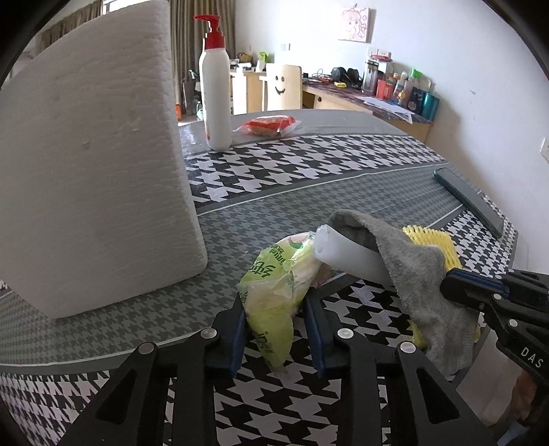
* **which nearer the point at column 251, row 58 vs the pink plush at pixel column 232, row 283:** no pink plush in view
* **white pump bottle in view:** yes
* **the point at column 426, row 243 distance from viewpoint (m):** 0.155
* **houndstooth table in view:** yes
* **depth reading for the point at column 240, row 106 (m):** 1.579
